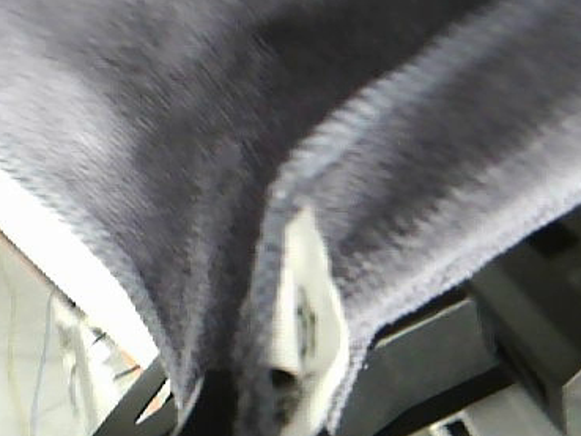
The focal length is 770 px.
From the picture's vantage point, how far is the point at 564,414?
0.903ft

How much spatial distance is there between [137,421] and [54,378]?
0.684 metres

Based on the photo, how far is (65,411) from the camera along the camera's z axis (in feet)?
3.076

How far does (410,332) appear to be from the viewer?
32.9 centimetres

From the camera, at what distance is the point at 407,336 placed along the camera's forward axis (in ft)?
1.086

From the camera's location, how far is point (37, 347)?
0.966 meters

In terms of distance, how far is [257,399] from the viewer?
0.105 m

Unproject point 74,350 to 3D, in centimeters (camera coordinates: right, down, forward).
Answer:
(-30.1, 18.5, 106.8)

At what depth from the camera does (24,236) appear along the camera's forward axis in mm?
460

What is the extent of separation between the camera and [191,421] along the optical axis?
0.321 feet

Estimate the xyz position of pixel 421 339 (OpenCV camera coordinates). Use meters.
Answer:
(0.056, 0.052, 0.336)

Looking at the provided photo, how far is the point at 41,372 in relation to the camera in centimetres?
93.9

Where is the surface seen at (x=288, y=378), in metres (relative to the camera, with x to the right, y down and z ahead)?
(0.000, 0.023, 0.110)

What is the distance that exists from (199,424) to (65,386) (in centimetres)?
93.9
